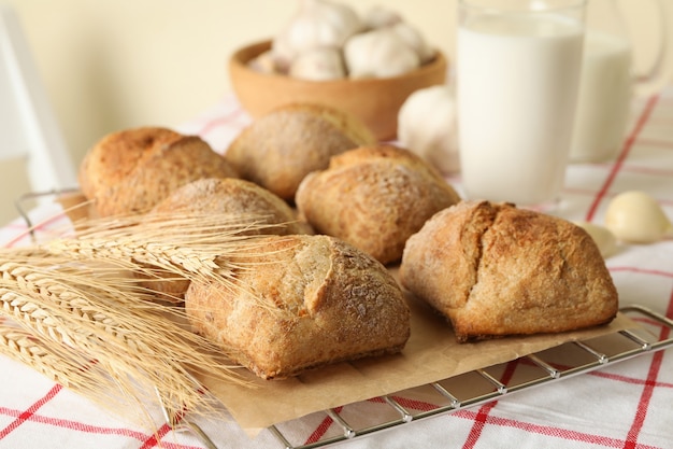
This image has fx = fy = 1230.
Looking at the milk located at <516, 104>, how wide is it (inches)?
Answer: 2.7 inches
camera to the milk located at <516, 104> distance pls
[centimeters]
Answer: 74.6 centimeters
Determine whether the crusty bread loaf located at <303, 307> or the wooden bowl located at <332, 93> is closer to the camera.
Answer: The crusty bread loaf
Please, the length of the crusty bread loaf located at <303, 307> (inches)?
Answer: 4.0 inches
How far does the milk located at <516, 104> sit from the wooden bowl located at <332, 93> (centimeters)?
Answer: 17.2 centimeters
